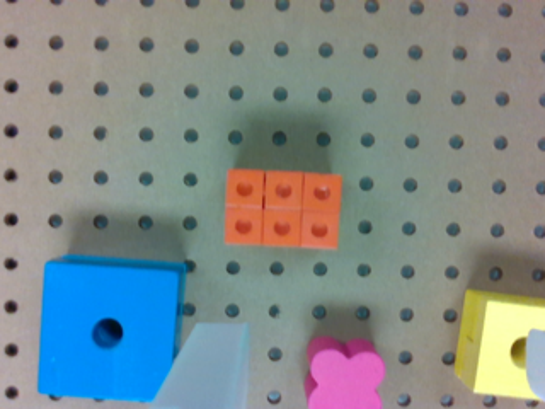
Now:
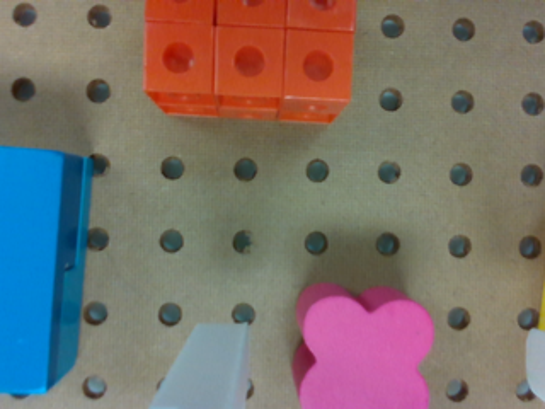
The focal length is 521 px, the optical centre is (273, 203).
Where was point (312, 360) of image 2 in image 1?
[316, 384]
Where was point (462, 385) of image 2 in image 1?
[407, 397]
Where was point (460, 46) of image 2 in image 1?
[408, 195]
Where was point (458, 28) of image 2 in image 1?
[407, 183]
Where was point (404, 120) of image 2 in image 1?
[373, 238]
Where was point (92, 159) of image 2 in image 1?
[186, 263]
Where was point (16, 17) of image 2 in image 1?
[140, 180]
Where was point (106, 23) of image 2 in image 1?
[194, 183]
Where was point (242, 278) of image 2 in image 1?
[275, 333]
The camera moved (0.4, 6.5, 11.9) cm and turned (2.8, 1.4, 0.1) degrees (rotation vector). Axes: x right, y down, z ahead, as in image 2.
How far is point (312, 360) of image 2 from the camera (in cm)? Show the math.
Match in image 1: (316, 384)
Lens distortion: small
Corrected for the turn = (316, 384) rotated by (-2.8, -1.4, -0.1) degrees = (304, 413)
Parallax in y = 413 − 360 = 53 px
Pixels from centre = 413 − 203 = 210 px
Depth = (focal length × move down − pixels from centre × move ahead) ÷ parallax = (521 × 6.5 − 210 × 11.9) ÷ 53 = (3386.5 − 2499) ÷ 53 = 887.5 ÷ 53 = 16.7 cm
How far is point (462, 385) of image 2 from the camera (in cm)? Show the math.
Match in image 1: (407, 397)
Lens distortion: small
Corrected for the turn = (407, 397) rotated by (-2.8, -1.4, -0.1) degrees = (396, 425)
Parallax in x = 396 − 462 = -66 px
Pixels from centre = 396 − 273 = 123 px
Depth = (focal length × move right − pixels from centre × move ahead) ÷ parallax = (521 × 0.4 − 123 × 11.9) ÷ (-66) = (208.4 − 1463.7) ÷ (-66) = -1255.3 ÷ (-66) = 19.0 cm
